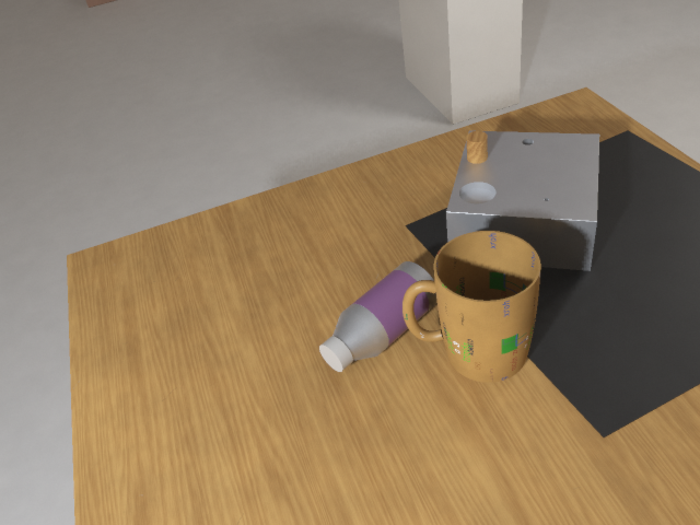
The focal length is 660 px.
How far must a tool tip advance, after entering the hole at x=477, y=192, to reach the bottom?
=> 0.8 centimeters
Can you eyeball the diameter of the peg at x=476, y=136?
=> 2.2 centimeters
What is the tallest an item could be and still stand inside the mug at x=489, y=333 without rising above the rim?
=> 10.4 centimeters
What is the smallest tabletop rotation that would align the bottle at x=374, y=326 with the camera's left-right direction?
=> 44°
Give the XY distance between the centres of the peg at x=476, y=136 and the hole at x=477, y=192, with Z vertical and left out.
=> 6.3 centimeters
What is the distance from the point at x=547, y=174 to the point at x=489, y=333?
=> 23.1 centimeters
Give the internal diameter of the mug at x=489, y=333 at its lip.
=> 8.0 centimeters
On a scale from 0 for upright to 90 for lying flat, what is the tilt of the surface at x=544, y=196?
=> 89°
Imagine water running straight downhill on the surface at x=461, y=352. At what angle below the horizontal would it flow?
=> 85°
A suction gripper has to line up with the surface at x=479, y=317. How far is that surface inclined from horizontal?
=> 89°
